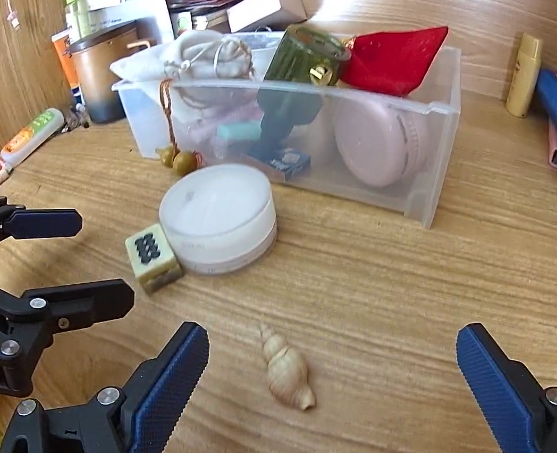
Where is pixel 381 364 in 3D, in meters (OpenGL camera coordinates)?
(0.044, -0.060, -0.129)

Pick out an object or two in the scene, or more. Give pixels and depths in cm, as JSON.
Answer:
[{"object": "spiral seashell", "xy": [286, 369], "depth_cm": 12.0}, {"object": "wooden desk", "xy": [442, 301], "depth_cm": 14.7}]

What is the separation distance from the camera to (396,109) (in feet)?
0.481

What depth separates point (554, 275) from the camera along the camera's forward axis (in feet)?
0.472

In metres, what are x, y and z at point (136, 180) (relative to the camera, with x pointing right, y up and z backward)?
(-0.121, 0.039, -0.258)

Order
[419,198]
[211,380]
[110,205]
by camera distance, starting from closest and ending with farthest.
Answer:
[211,380] → [419,198] → [110,205]

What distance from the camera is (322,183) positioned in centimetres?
20.8

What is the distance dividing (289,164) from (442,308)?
127mm

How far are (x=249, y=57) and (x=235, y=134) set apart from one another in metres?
0.077

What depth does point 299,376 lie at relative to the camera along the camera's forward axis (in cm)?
12.0

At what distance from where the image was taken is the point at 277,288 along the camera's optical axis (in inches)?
6.52

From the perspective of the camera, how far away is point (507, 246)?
0.165 m

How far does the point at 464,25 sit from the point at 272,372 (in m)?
0.410

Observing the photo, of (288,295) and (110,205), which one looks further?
(110,205)

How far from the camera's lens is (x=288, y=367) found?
0.120m

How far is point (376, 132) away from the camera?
0.162m

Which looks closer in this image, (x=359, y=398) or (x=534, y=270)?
(x=359, y=398)

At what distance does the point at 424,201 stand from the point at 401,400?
11.2cm
